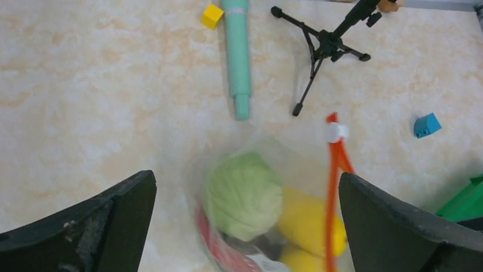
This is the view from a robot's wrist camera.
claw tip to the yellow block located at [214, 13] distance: 42.0 cm.
